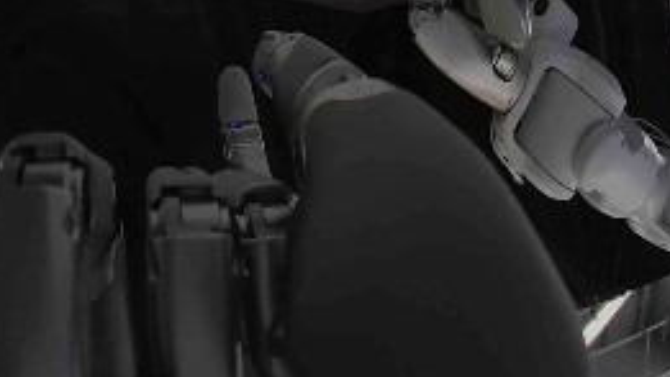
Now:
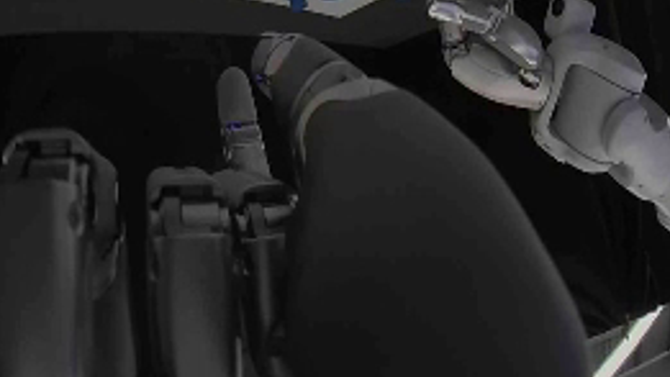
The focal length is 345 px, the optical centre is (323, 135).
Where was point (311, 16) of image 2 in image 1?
out of view
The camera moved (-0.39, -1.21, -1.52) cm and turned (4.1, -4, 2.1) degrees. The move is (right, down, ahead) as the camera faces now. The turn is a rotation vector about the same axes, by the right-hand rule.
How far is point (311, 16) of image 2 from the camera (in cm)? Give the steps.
In image 1: out of view, so can't triangulate
Estimated depth ≈ 45.5 cm
